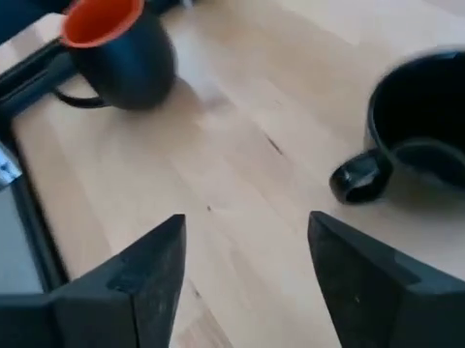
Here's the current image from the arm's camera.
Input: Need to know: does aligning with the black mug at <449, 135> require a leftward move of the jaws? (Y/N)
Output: N.
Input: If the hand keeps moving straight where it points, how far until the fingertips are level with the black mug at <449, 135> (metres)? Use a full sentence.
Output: Measured along the approach axis, the fingertips are short of the black mug at <449, 135> by 0.153 m.
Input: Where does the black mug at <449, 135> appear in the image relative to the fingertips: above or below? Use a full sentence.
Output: In the image, the black mug at <449, 135> is above the fingertips.
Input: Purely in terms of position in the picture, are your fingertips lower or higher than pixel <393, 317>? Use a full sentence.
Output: The fingertips are higher in the picture.
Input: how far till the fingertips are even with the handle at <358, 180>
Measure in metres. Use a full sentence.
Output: The gripper's remaining advance to be level with the handle at <358, 180> is 0.101 m.
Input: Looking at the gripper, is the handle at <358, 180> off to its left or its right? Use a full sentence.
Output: Horizontally, the handle at <358, 180> is offset from the gripper to the right.
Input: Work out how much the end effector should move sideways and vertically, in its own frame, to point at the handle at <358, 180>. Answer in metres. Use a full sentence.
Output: The sideways and vertical offset from the gripper's axis to the handle at <358, 180> is 0.083 m right and 0.023 m down.
